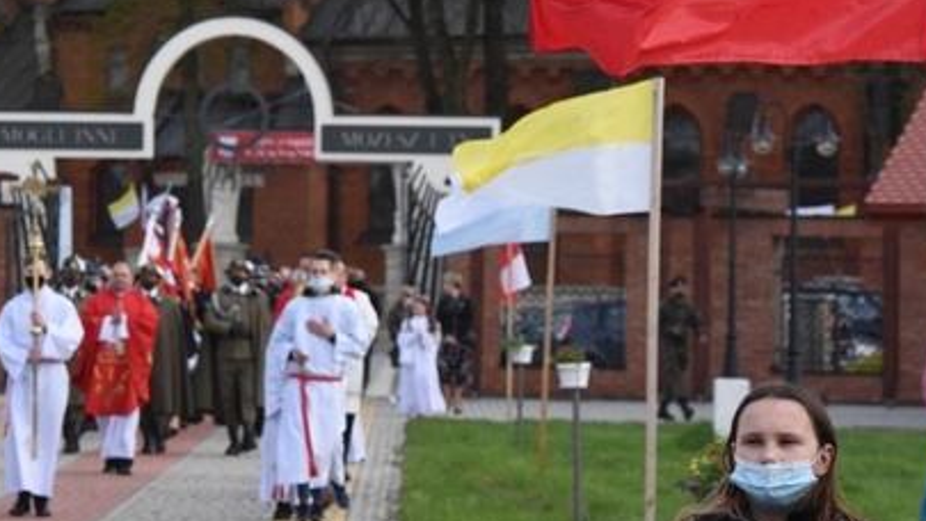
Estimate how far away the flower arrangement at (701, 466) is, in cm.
1224.2
